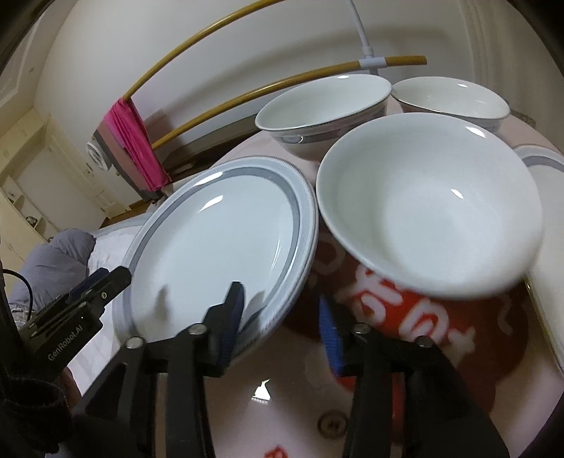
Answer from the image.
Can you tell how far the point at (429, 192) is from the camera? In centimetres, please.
11.4
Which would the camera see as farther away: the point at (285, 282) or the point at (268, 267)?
point at (268, 267)
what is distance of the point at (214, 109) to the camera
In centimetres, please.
103.0
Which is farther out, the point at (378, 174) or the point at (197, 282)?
point at (197, 282)
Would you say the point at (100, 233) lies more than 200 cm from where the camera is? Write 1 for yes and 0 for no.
0
